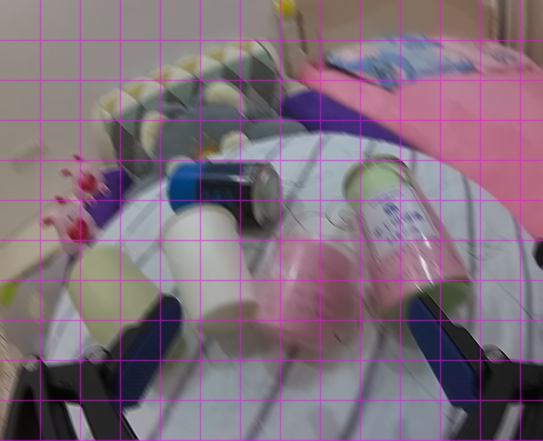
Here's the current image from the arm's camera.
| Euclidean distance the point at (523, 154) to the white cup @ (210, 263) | 753 millimetres. |
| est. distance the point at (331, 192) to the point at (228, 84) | 703 millimetres. |
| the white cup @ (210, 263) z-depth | 193 millimetres. |
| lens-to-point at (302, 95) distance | 864 millimetres. |
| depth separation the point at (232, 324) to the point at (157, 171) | 606 millimetres. |
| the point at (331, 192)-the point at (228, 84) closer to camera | The point at (331, 192). |
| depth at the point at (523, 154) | 454 millimetres. |
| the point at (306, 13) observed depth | 893 millimetres. |
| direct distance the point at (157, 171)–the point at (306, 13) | 865 millimetres. |
